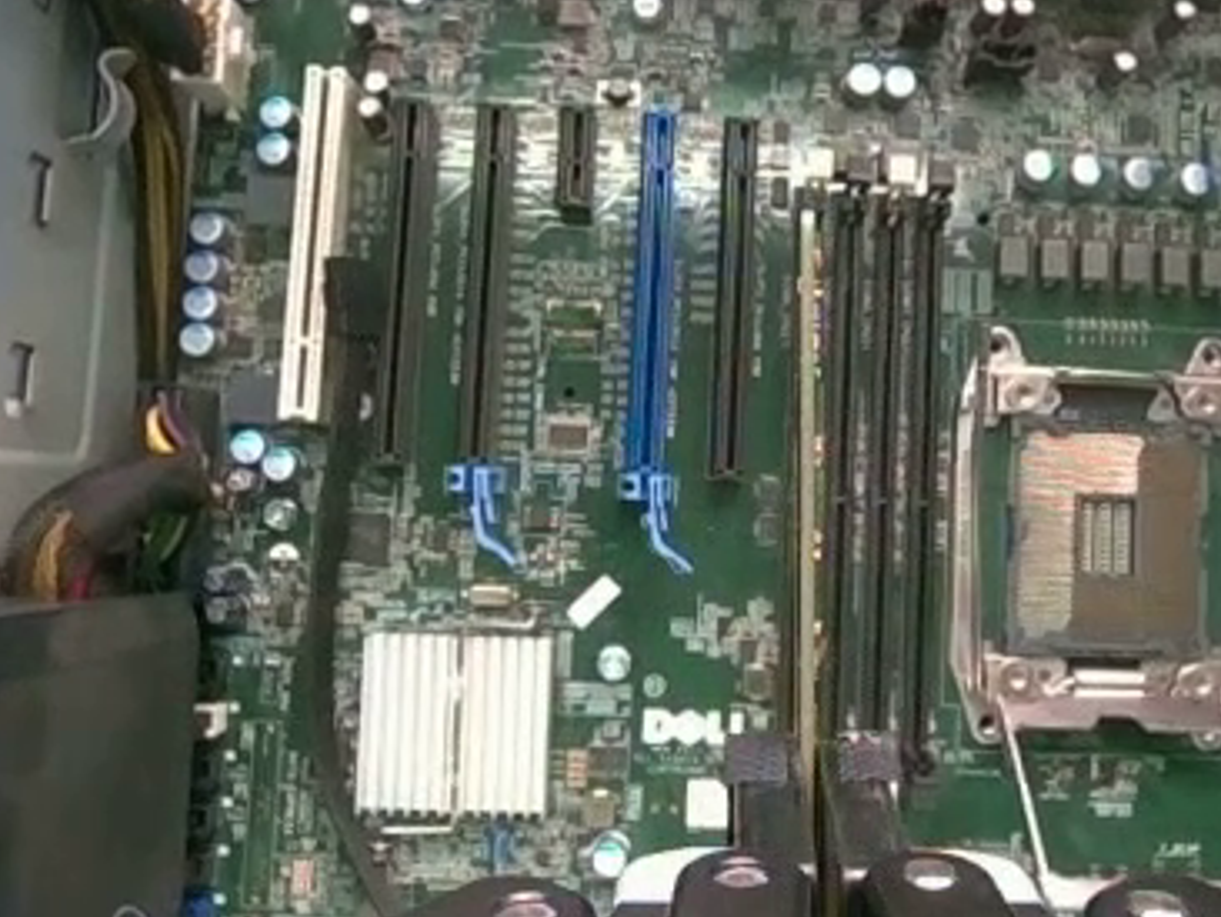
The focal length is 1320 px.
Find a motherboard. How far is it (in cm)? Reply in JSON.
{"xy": [552, 561], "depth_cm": 32.1}
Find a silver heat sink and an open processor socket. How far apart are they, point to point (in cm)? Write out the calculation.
Silver heat sink: pixel (455, 725), depth ≈ 30.9 cm
Open processor socket: pixel (1105, 541), depth ≈ 32.9 cm
Difference across the image ≈ 16.4 cm
Depth difference = 32.9 - 30.9 = 2.0 cm
Straight-line distance = √(difference across the image² + depth difference²) = √(16.4² + 2.0²) = 16.5 cm
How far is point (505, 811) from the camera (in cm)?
30.8
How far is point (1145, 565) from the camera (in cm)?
32.9
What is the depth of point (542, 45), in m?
0.334
